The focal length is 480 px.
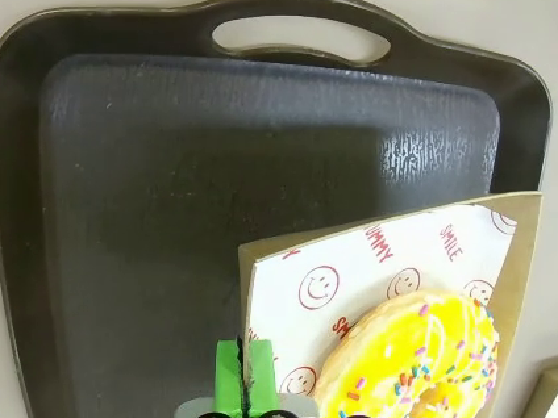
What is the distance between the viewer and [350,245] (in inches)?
6.41

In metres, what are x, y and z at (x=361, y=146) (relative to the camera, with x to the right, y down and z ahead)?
(0.044, -0.033, 0.252)

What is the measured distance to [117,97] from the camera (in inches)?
8.69

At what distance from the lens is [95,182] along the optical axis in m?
0.231

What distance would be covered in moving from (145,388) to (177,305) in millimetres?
63

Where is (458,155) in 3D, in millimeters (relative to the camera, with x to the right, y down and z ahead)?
(104, -31, 264)

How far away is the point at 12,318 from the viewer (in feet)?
0.754

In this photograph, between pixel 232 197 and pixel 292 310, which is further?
pixel 232 197

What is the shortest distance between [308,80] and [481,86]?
101mm

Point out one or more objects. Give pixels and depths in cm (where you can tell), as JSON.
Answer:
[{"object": "brown cardboard box", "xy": [517, 292]}, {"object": "yellow-iced sprinkled donut", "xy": [416, 362], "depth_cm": 16.6}]

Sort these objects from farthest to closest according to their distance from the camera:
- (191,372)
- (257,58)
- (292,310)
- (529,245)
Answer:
(191,372), (257,58), (529,245), (292,310)

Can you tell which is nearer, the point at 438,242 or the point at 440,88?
the point at 438,242

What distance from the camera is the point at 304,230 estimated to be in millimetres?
260

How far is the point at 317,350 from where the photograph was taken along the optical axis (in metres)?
0.172

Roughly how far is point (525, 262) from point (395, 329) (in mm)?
82

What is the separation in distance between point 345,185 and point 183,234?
3.57 inches

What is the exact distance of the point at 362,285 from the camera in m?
0.171

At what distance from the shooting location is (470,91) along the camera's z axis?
0.828 feet
